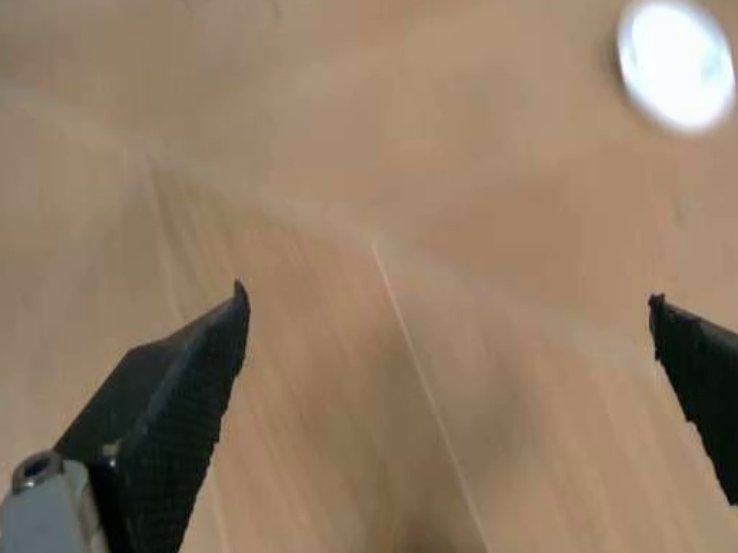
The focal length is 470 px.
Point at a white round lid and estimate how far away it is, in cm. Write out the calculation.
Location: (675, 60)
Edges: (621, 73), (729, 52)
Apparent span = sqrt((729 - 621)**2 + (73 - 52)**2) = 110 px
Physical span ~ 9.6 cm
Depth = focal length * physical span / apparent span = 470 * 9.6 / 110 = 41.0 cm
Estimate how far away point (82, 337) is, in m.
0.314
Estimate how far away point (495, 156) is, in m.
0.365
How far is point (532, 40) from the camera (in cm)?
40.5
